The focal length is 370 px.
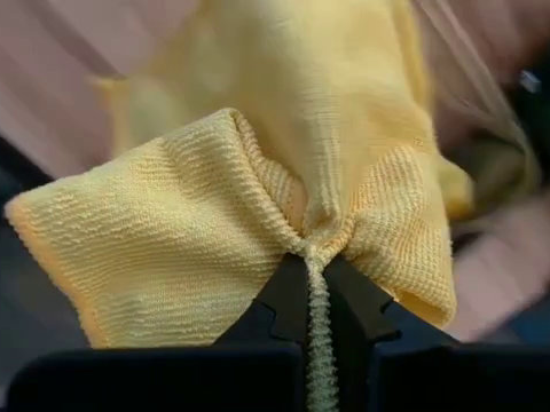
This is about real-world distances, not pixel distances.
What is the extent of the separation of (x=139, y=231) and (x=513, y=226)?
323 mm

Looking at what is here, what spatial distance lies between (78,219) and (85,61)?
0.649 ft

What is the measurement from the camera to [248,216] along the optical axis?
0.109m

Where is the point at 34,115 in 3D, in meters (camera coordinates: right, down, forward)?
(-0.174, -0.066, 0.272)

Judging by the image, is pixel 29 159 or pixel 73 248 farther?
pixel 29 159

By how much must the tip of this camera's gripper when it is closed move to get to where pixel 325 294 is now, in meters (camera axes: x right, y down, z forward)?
(-0.002, 0.001, -0.025)

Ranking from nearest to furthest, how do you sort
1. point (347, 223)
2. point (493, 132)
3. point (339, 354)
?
point (339, 354)
point (347, 223)
point (493, 132)

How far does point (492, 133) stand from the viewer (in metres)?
0.289

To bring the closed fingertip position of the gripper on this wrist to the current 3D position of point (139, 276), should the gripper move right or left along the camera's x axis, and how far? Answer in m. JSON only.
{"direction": "left", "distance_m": 0.055}

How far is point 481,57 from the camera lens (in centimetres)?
27.3

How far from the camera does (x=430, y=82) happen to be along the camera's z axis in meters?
0.278

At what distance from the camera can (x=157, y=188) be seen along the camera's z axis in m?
0.117

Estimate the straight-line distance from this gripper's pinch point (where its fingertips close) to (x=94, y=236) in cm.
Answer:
6.7

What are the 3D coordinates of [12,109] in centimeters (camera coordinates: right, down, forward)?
(-18.9, -7.0, 26.9)

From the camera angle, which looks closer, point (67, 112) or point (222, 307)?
point (222, 307)

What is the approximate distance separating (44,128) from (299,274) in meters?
0.267

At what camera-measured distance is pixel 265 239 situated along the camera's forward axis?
107 millimetres

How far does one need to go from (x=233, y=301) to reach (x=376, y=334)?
0.181 ft

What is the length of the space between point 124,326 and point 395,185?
0.095 metres

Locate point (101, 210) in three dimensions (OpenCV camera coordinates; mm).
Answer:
(-50, 1, 109)

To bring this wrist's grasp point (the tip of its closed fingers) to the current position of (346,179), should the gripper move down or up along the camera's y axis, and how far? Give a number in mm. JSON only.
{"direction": "up", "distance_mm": 27}

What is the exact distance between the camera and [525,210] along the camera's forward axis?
305 mm

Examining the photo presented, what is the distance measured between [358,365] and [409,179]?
0.067 meters

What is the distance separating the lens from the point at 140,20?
9.92 inches

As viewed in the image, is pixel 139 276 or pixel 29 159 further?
pixel 29 159

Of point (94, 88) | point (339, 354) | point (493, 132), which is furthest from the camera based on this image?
point (493, 132)

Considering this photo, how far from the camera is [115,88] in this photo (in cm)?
26.5
